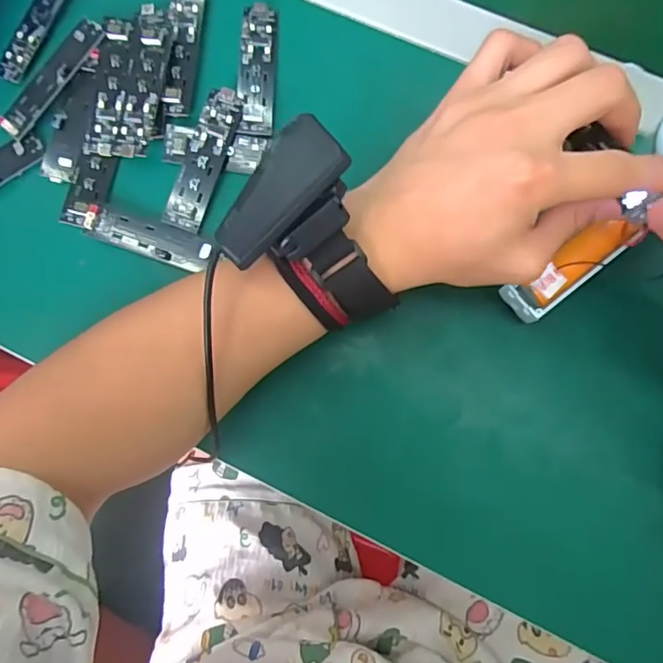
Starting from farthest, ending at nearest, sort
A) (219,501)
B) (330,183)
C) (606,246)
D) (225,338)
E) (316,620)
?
(219,501) > (316,620) > (606,246) > (225,338) > (330,183)

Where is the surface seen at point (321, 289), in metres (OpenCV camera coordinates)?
(-0.005, -0.021, 0.260)

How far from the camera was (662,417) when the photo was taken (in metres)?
0.303

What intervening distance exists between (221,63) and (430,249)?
20.4cm

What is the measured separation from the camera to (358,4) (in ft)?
1.157

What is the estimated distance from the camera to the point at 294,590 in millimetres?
474

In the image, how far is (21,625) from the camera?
0.197 metres

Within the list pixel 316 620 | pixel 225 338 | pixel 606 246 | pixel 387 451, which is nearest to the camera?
pixel 225 338

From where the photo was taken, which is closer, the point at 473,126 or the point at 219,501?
the point at 473,126

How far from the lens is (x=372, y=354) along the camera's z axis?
31.6cm

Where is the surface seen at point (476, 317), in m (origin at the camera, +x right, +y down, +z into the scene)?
(0.088, -0.009, 0.313)

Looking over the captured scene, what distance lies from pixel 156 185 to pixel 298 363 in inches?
5.91

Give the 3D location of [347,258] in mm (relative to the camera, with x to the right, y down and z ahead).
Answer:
(8, -36, 256)

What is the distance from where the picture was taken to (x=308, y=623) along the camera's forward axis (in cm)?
43.3

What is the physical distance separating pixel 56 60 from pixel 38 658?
0.349 m

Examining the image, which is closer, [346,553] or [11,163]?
[11,163]

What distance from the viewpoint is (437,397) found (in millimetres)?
320

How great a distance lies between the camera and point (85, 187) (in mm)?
339

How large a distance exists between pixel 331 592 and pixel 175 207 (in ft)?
1.186

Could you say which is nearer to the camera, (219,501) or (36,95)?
(36,95)

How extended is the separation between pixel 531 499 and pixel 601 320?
4.52 inches

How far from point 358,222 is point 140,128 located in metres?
0.172

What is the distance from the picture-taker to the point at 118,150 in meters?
0.340
